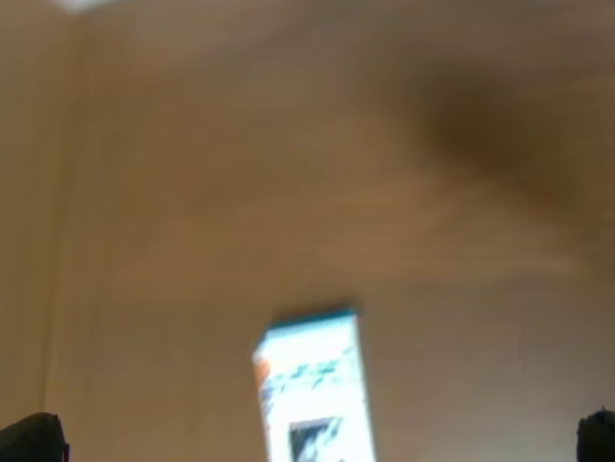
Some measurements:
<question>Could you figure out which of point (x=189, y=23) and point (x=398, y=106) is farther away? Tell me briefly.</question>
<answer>Looks like point (x=189, y=23).</answer>
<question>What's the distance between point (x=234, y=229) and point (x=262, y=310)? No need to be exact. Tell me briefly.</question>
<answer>Approximately 8 cm.</answer>
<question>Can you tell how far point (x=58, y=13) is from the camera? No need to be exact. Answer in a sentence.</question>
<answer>That's 60 cm.</answer>
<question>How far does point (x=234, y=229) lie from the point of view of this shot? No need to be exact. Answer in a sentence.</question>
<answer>The depth is 47 cm.</answer>
